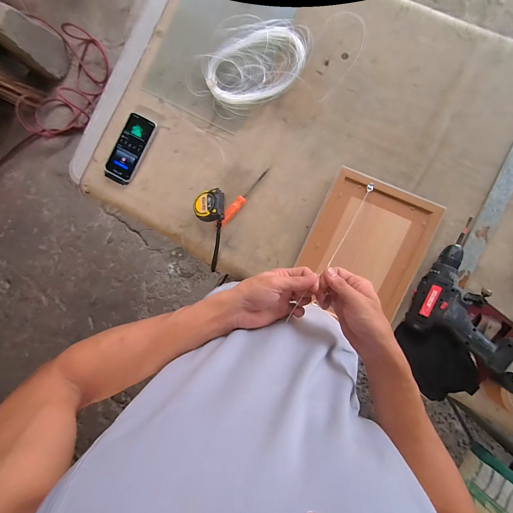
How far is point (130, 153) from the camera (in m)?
0.625
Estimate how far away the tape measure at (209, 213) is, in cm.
60.5
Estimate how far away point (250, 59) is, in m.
0.578
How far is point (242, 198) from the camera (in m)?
0.587
